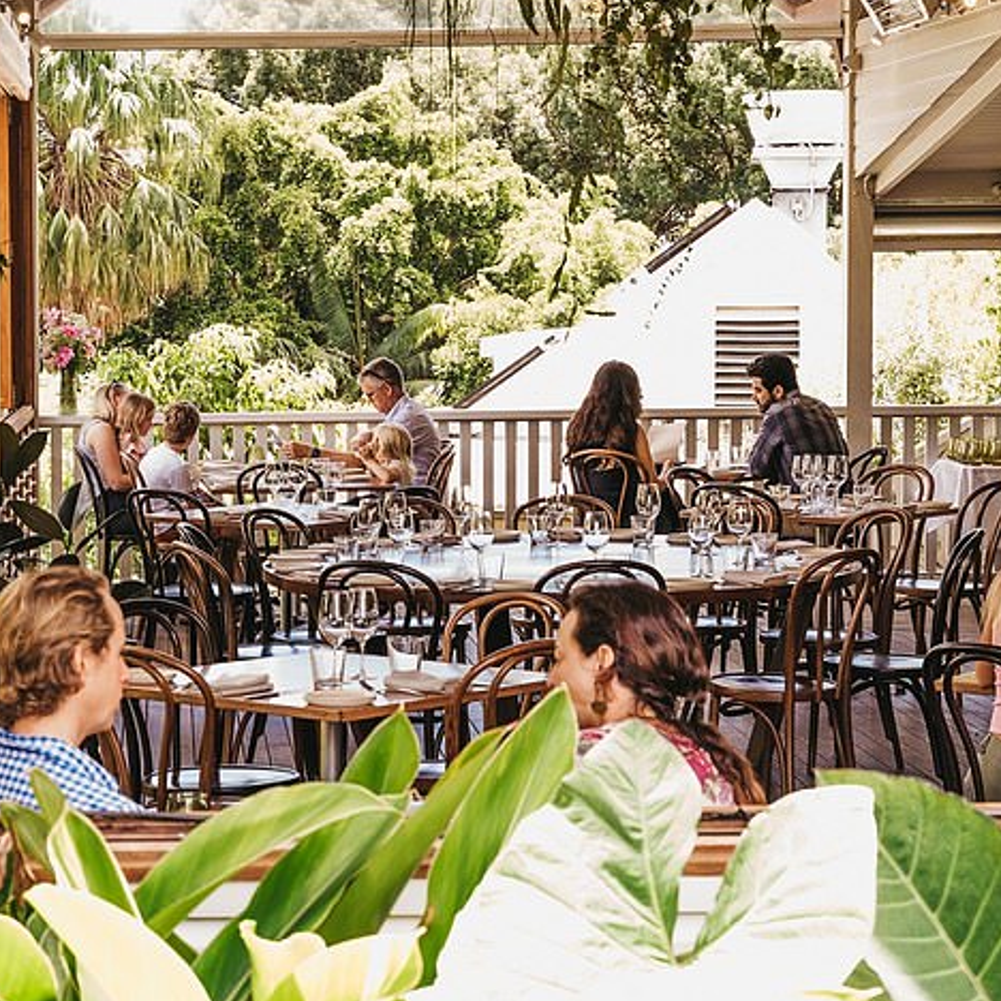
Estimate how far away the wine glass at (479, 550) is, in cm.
690.2
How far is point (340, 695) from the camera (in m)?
4.70
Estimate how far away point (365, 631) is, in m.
4.95
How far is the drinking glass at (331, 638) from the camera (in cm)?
491.0
